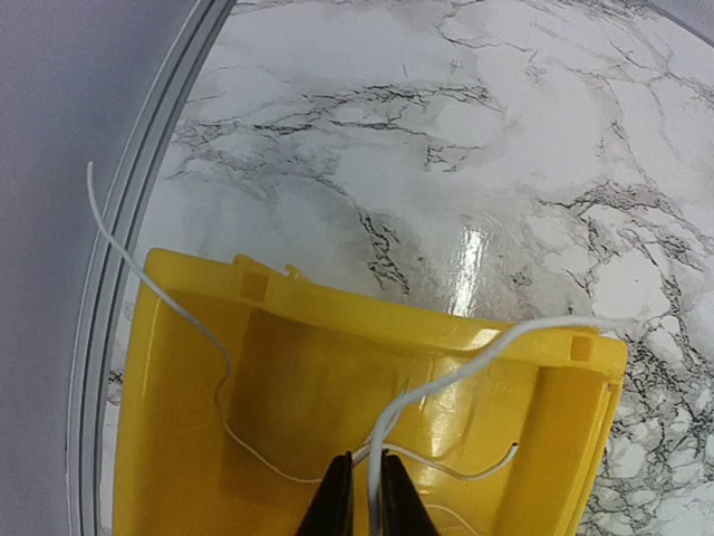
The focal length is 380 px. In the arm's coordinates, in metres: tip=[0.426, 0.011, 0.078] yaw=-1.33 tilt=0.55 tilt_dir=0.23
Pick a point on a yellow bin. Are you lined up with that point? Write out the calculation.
Yellow bin: at (335, 307)
Spot straight below the gripper: (367, 412)
Gap right in the picture ≈ -0.007 m
Gap up in the picture ≈ 0.045 m
Picture right, in the arm's axes = (cos(yaw), sin(yaw)) = (cos(-1.33), sin(-1.33)) = (0.238, -0.971)
Picture up, in the arm's axes = (-sin(yaw), cos(yaw)) = (0.971, 0.238)
Move = gap right · picture right + gap up · picture up = -0.007 · (0.238, -0.971) + 0.045 · (0.971, 0.238) = (0.042, 0.018) m
Goal = tip + move = (0.426, 0.011) + (0.042, 0.018) = (0.468, 0.029) m
Distance to move = √(0.042² + 0.018²) = 0.046 m
Lined up (within 0.02 m)? 0.046 ≥ 0.02, so no
